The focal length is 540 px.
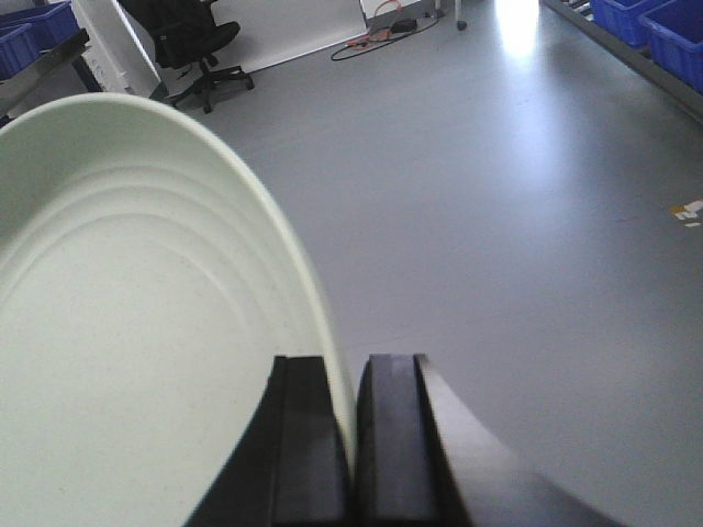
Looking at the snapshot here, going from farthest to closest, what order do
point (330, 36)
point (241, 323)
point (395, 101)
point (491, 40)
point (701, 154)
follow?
point (330, 36)
point (491, 40)
point (395, 101)
point (701, 154)
point (241, 323)

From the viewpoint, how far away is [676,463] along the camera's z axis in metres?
1.006

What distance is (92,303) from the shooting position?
0.613 ft

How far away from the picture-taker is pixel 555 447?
43.68 inches

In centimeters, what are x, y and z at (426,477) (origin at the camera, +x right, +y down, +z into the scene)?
(1.1, 3.5, 8.2)

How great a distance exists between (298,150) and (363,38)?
1.597 metres

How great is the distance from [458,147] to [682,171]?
0.828m

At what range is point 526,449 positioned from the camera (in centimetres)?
112.6

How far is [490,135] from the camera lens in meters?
2.213

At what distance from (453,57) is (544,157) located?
4.266 ft

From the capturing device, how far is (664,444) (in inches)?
41.05

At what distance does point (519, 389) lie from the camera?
1247 mm

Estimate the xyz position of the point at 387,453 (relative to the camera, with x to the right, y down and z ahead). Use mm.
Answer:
(6, 33, 86)

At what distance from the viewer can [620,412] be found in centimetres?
112.2

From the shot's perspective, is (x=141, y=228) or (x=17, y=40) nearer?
(x=141, y=228)

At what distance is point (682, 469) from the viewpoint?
994 millimetres

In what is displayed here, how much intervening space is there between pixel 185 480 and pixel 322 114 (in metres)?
3.005

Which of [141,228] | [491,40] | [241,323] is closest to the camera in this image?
[241,323]

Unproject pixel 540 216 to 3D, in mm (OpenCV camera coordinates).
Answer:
(595, -79, 1710)

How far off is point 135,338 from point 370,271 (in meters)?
1.609

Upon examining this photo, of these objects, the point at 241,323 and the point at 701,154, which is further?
the point at 701,154

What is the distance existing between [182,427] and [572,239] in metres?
1.571

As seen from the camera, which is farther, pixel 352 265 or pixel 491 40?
pixel 491 40
